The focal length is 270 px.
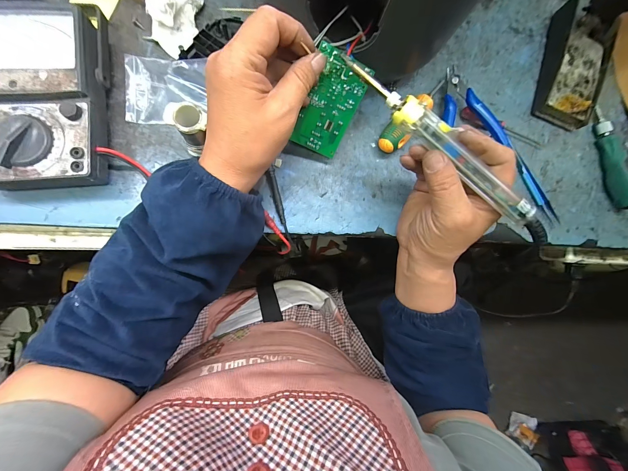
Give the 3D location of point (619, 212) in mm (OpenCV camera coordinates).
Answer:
(425, -32, 380)

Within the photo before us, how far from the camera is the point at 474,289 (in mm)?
1306

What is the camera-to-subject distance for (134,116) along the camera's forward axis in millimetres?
301

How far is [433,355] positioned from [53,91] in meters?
0.464

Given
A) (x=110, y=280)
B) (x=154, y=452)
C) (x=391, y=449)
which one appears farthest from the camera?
(x=110, y=280)

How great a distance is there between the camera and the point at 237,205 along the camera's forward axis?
23.6 centimetres

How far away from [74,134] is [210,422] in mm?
286

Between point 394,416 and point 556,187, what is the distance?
1.189 ft

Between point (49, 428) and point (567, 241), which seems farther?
point (567, 241)

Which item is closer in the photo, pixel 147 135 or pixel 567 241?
pixel 147 135

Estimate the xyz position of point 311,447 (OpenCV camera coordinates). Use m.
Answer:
(-0.002, 0.159, 0.206)

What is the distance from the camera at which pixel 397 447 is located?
0.723ft

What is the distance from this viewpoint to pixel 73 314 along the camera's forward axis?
9.44 inches

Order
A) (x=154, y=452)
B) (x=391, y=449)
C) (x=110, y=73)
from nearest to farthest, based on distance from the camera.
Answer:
(x=154, y=452) < (x=391, y=449) < (x=110, y=73)

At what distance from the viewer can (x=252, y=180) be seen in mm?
244

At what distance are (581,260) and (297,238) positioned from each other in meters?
0.837

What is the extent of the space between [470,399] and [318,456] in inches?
9.00

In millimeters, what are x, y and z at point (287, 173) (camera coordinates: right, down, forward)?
(-31, -73, 322)

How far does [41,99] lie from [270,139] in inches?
8.90

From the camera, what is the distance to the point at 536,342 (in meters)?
1.181

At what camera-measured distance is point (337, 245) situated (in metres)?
1.120

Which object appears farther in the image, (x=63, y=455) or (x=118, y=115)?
(x=118, y=115)

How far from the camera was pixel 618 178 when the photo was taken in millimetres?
364
